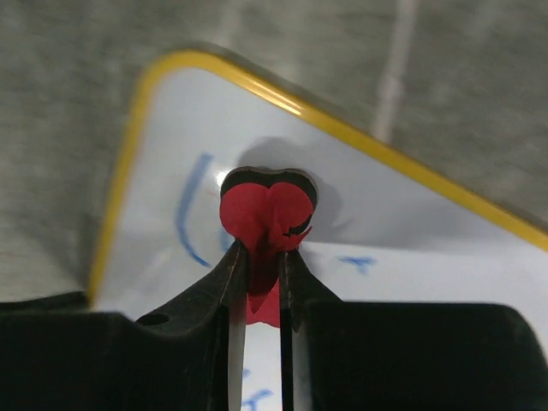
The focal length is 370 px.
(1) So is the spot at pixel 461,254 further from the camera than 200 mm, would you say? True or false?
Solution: False.
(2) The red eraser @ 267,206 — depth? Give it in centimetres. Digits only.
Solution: 13.1
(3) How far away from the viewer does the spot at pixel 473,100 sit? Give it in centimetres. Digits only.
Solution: 12.4
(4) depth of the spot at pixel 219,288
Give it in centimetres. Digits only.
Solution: 9.4
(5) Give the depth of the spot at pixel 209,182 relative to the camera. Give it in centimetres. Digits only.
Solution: 16.1
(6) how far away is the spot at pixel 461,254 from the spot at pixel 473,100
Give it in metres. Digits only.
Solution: 0.061
